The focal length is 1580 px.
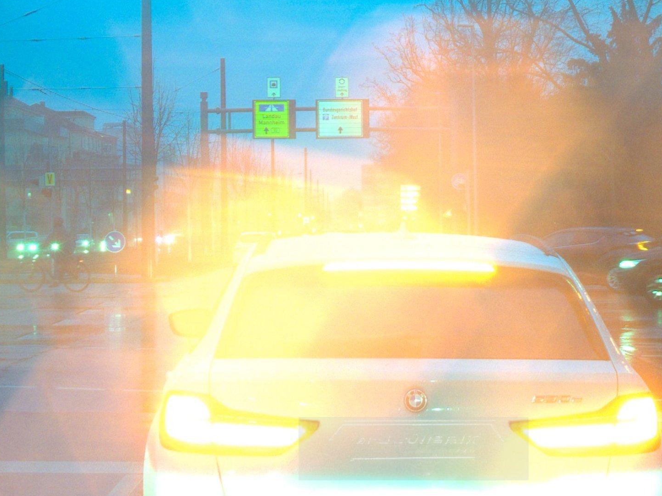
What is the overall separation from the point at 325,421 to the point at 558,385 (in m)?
0.73

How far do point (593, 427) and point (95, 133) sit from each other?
133 feet

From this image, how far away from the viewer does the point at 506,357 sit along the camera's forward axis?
490 cm

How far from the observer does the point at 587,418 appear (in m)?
4.83

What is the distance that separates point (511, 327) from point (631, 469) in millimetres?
565

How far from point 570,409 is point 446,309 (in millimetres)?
493

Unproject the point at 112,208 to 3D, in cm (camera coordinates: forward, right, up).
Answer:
(4486, -621, 111)

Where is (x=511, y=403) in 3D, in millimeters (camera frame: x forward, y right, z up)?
(4862, 557, -478)

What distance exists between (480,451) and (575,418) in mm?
311

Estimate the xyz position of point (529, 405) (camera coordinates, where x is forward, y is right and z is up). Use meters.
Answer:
(4.88, 0.62, -0.49)

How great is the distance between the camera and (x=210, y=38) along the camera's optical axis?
226 feet

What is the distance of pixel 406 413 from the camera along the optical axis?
15.9 feet

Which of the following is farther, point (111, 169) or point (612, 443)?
point (111, 169)

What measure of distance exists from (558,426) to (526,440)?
107mm

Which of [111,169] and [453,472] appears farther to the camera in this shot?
[111,169]

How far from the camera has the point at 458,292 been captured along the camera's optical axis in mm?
4886

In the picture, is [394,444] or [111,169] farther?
[111,169]

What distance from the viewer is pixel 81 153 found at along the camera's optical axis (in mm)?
44672

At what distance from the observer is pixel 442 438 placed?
15.9ft

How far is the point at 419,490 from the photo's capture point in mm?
4869

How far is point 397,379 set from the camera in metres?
4.89
